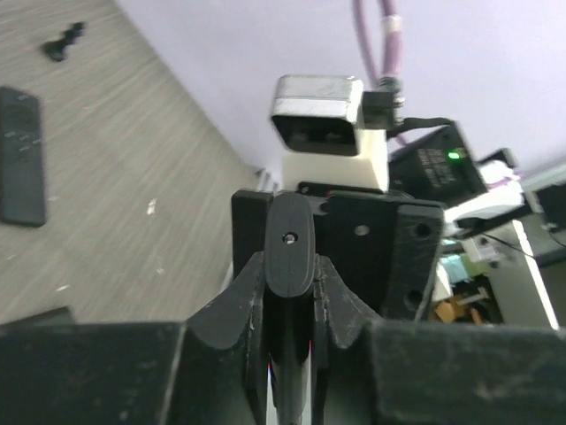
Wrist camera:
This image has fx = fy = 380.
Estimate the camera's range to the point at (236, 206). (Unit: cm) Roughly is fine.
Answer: 21 cm
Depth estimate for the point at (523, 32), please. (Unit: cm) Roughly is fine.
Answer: 62 cm
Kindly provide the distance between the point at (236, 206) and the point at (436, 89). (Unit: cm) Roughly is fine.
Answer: 62 cm
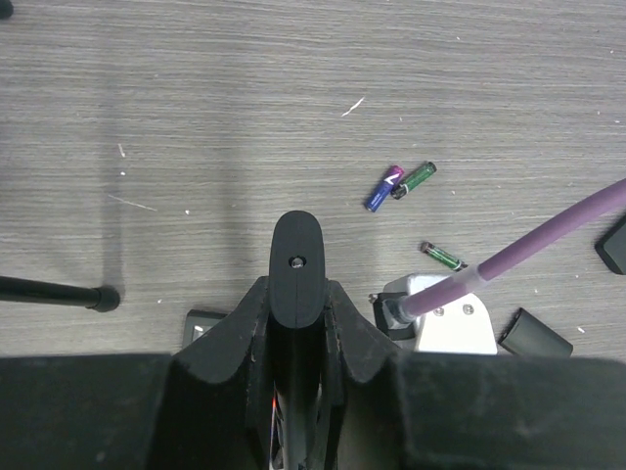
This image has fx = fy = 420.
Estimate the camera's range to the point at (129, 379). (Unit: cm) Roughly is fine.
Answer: 3 cm
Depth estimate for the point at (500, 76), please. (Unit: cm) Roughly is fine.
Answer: 38 cm
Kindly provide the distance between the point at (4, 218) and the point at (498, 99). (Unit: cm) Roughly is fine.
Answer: 41 cm
